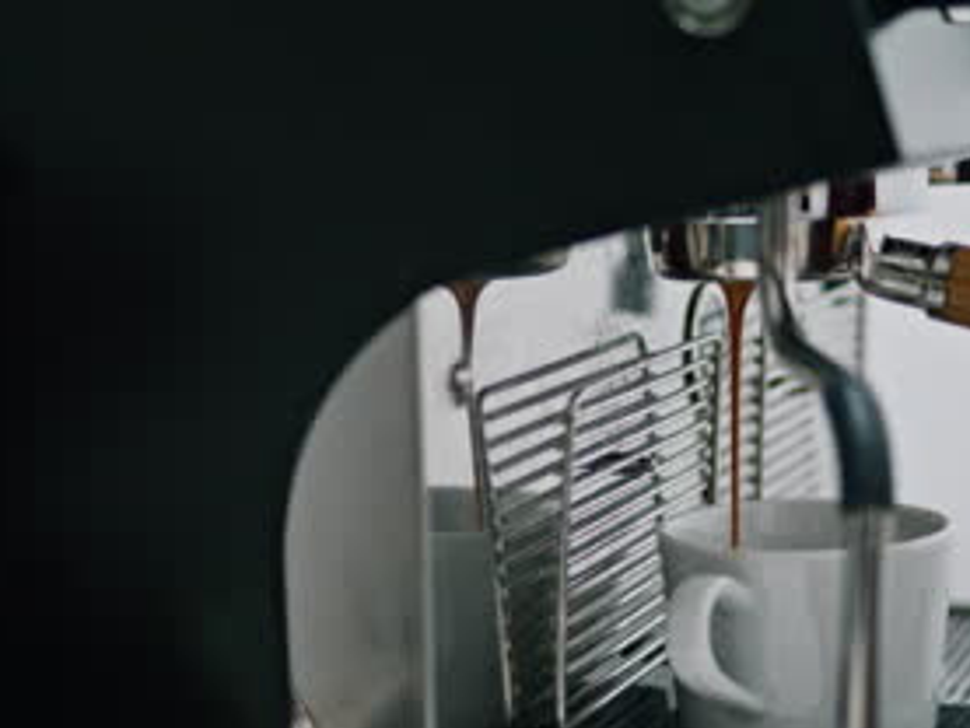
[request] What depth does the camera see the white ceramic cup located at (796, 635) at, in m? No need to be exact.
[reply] 0.94 meters
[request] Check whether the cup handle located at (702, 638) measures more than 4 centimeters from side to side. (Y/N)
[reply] N
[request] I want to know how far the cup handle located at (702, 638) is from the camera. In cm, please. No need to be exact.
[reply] 93 centimeters
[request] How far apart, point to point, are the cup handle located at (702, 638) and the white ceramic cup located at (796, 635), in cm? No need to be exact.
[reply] 3 centimeters
